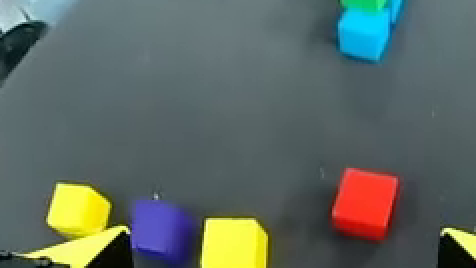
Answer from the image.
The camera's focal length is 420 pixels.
the yellow cube located at x=235, y=243 camera range: 0.220 m.
point-to-point distance the purple cube located at x=165, y=231–the yellow cube located at x=235, y=243: 0.044 m.
depth reading for the purple cube located at x=165, y=231: 0.230 m.
the red cube located at x=365, y=201 grip opening: 0.030 m.
